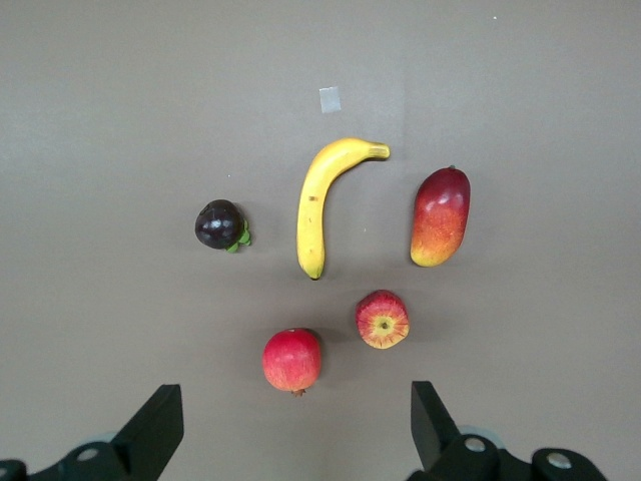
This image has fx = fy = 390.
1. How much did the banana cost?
The photo doesn't show what the banana cost, so I can't tell.
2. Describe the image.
Seen from above, a banana, a red and yellow mango, a red and yellow apple, a round red fruit that looks like a pomegranate, and a dark purple fruit with green leaves lie on a plain grey surface, with two black gripper fingers at the bottom edge.
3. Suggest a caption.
Five colorful fruits lie spread out on a grey surface in front of a black gripper.
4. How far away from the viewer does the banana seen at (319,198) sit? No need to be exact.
around 47cm
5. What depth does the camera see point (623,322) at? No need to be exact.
around 50cm
